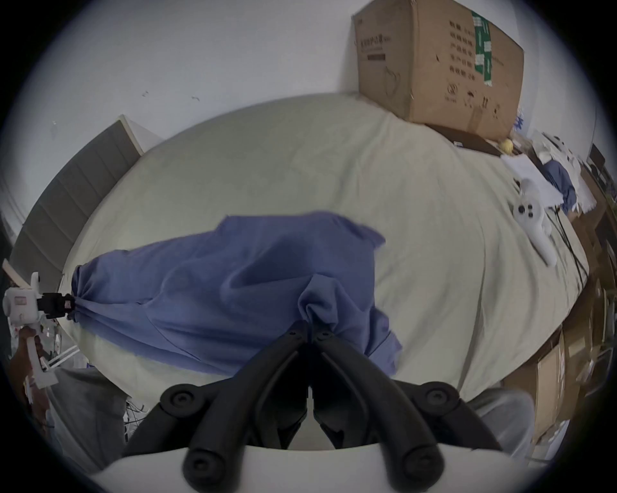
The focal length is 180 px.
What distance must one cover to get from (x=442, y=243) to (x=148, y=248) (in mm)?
405

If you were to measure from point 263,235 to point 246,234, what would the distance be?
0.072 feet

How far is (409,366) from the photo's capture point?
0.365 ft

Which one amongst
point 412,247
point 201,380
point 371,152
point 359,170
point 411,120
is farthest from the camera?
point 411,120

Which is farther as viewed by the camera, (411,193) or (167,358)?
(411,193)

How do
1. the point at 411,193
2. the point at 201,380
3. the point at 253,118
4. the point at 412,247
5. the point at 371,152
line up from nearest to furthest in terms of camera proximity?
the point at 201,380 < the point at 412,247 < the point at 411,193 < the point at 371,152 < the point at 253,118

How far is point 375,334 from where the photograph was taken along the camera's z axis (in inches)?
5.01

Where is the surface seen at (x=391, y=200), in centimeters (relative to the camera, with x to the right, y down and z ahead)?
(10.6, -5.9, 21.2)

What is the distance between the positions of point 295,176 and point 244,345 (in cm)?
23.2

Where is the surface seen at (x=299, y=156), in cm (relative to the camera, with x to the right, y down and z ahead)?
(-1.5, -16.2, 30.1)

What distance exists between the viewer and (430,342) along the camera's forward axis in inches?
4.65

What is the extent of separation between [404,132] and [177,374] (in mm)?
589

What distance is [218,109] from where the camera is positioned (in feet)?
2.59

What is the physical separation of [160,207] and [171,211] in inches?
2.24

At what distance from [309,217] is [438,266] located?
15.0 centimetres

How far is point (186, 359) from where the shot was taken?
13.2cm

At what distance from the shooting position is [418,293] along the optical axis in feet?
0.47

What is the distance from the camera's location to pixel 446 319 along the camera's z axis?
125 millimetres

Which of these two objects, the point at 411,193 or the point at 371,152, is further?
the point at 371,152

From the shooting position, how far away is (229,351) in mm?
134

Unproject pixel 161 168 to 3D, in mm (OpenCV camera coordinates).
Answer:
(-480, -255, 436)

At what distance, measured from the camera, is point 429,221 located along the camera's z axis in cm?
18.7
